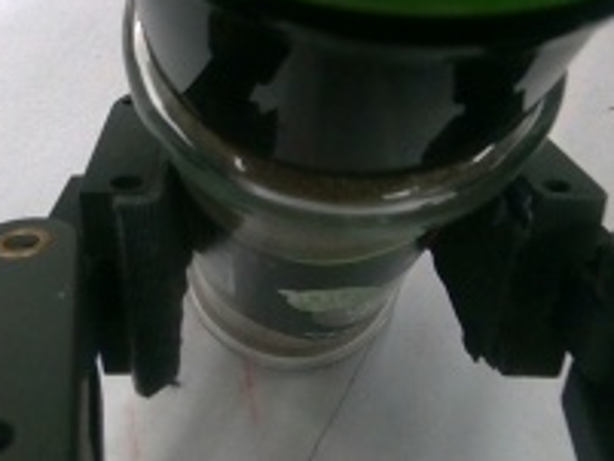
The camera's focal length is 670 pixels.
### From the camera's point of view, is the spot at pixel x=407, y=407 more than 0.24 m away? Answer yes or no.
No.

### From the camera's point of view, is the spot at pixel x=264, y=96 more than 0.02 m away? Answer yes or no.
Yes.

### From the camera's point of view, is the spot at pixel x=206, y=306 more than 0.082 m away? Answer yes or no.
Yes.

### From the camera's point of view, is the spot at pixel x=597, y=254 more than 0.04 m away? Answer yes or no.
Yes.

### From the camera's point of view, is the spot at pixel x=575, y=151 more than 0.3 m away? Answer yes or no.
No.

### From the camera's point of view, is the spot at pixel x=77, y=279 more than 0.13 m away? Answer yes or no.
No.

